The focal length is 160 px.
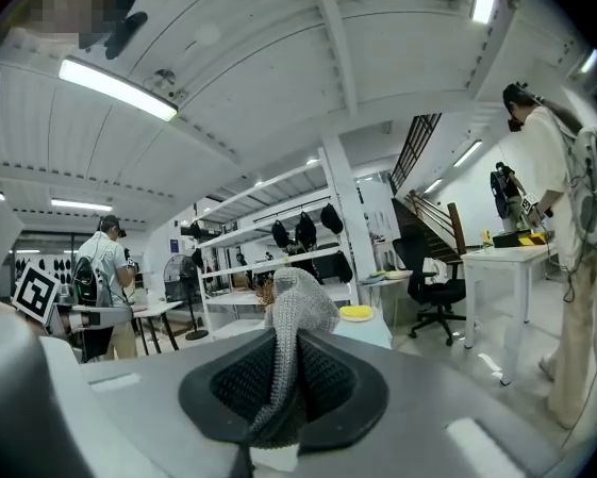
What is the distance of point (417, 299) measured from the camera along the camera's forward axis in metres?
1.294

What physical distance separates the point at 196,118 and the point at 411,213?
5.956 meters

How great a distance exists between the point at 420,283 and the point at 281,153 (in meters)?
2.372

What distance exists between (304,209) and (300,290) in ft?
4.593

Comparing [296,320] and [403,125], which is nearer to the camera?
[296,320]

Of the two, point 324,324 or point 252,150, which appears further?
point 252,150

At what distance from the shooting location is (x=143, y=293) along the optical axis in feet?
9.215

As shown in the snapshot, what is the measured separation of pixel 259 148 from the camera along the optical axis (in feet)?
7.665

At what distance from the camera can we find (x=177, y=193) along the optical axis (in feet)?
9.290

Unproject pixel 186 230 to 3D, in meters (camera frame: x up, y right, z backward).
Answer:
(0.320, -3.673, -4.599)

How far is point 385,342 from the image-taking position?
437mm

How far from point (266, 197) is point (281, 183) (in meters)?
0.360

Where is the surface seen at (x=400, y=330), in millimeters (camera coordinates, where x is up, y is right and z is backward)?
(-981, 1136, -1455)

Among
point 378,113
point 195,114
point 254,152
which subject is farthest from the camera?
point 254,152

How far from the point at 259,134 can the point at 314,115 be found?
844 mm

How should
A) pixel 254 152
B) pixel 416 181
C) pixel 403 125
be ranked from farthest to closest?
pixel 416 181 > pixel 403 125 > pixel 254 152

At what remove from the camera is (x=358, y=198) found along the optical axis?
67.54 inches

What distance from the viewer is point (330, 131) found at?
1916 millimetres

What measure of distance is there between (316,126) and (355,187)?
1.141 meters

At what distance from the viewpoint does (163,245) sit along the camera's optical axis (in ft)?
12.524

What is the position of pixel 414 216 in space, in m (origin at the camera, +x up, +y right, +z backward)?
(0.747, 3.724, -4.588)

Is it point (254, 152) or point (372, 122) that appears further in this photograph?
point (254, 152)

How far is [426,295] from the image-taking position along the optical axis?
3.931 feet
